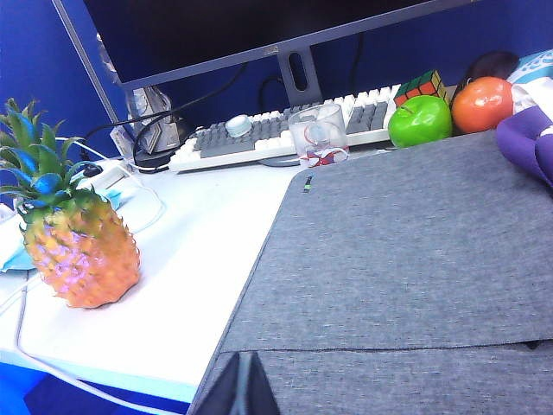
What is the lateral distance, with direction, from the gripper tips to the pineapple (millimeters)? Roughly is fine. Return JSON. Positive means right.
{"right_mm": -201}
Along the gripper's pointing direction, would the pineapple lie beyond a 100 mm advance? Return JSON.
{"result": true}
